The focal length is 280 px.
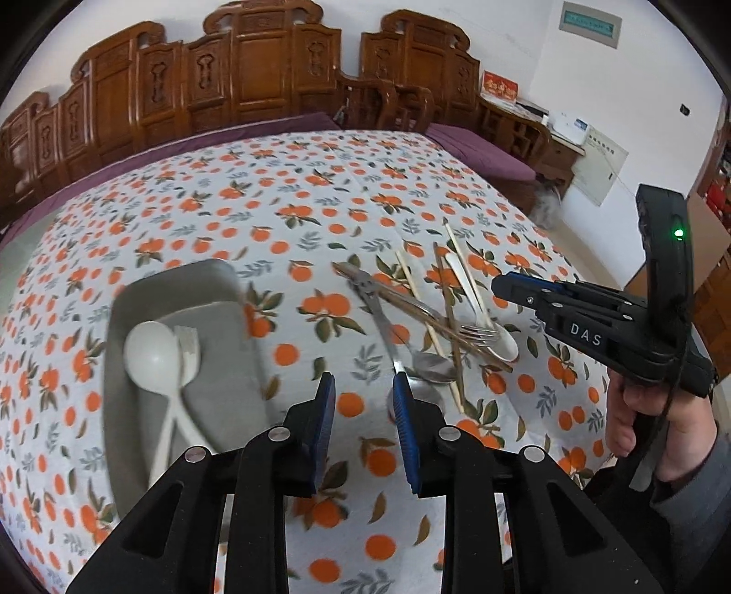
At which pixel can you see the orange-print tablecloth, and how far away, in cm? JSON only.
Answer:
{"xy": [319, 191], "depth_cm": 38.8}

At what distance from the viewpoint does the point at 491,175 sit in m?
0.885

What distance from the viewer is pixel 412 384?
8.81 inches

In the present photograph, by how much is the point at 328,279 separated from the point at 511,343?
19.0 cm

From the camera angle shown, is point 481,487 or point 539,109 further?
point 539,109

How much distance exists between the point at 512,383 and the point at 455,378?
0.062 metres

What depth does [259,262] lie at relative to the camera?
286 millimetres

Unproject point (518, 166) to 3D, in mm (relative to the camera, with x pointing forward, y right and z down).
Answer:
(933, 639, -602)

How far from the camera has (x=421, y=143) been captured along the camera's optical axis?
60.7cm

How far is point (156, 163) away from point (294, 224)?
46.8 cm

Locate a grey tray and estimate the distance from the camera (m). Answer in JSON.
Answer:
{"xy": [182, 293], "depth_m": 0.215}

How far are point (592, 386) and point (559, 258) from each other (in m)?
0.235

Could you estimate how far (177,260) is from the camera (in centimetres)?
27.4

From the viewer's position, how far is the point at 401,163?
1.627 feet

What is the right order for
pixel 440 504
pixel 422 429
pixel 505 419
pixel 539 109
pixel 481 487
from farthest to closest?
pixel 539 109 → pixel 505 419 → pixel 440 504 → pixel 422 429 → pixel 481 487

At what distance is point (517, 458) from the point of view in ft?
0.215

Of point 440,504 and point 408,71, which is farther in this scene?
point 408,71

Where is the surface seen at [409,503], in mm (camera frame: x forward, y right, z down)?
(165, 32, 137)

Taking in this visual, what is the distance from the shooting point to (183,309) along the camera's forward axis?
22.7 cm
